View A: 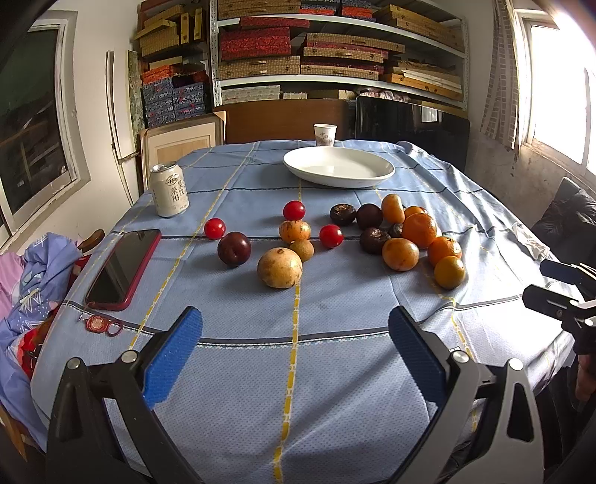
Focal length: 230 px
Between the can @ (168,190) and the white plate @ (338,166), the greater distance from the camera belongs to the white plate.
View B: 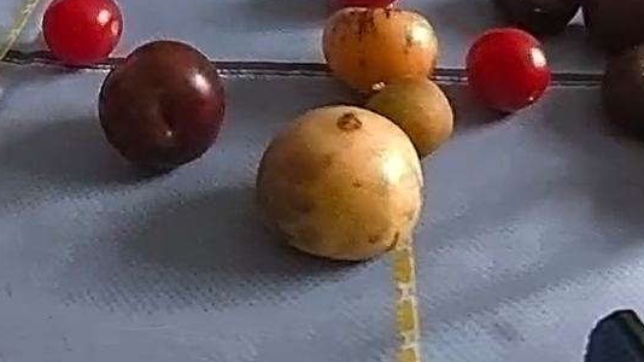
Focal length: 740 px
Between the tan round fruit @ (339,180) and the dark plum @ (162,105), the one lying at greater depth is the dark plum.
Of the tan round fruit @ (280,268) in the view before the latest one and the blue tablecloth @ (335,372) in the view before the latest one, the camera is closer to the blue tablecloth.
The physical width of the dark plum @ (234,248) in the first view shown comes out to 1.5 in.
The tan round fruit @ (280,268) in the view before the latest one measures 1.8 in across.
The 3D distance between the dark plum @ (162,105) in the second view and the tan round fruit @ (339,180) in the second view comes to 2.5 in.
